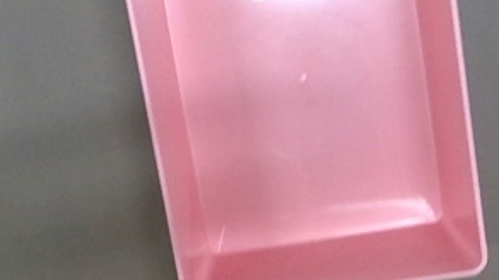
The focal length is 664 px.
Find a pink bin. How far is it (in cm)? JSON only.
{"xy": [457, 111], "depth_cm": 51.7}
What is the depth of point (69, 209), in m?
0.618
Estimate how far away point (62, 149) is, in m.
0.610
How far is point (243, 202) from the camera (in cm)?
61.4
